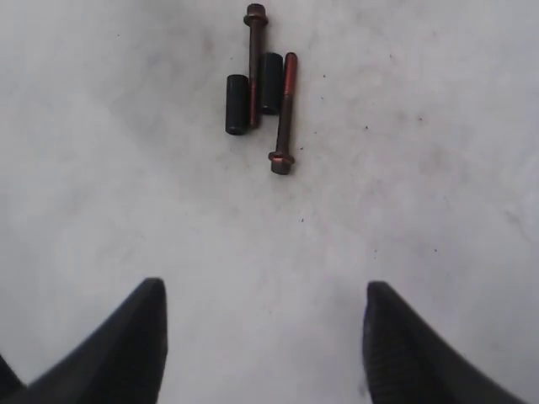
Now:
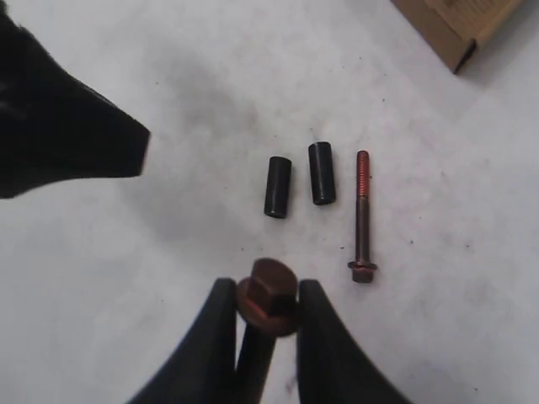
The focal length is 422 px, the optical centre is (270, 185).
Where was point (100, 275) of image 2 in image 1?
[88, 224]
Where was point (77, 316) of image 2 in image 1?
[74, 264]
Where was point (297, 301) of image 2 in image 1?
on the gripper
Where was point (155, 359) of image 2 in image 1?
hidden
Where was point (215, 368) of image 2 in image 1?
on the gripper
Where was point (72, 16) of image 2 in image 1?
out of view
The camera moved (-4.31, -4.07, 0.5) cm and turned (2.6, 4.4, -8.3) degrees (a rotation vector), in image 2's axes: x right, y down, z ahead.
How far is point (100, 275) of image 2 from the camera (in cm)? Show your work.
Match in image 1: (88, 224)
Lens distortion: small
Corrected for the turn = (88, 224) rotated by (-2.6, -4.4, 8.3) degrees = (42, 215)
Disparity in y = 215 - 275 = -60 px
Pixels from centre = 215 - 185 = 30 px
Depth = (focal length · move down - pixels from centre · move ahead) / disparity = (422 · (-4.07) - 30 · 0.5) / (-60) = (-1717.54 - 15) / (-60) = -1732.54 / (-60) = 28.9 cm
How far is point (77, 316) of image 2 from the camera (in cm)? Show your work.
Match in image 1: (74, 264)
Lens distortion: small
Corrected for the turn = (74, 264) rotated by (-2.6, -4.4, 8.3) degrees = (20, 255)
Disparity in y = 255 - 316 = -61 px
Pixels from centre = 255 - 185 = 70 px
Depth = (focal length · move down - pixels from centre · move ahead) / disparity = (422 · (-4.07) - 70 · 0.5) / (-61) = (-1717.54 - 35) / (-61) = -1752.54 / (-61) = 28.7 cm
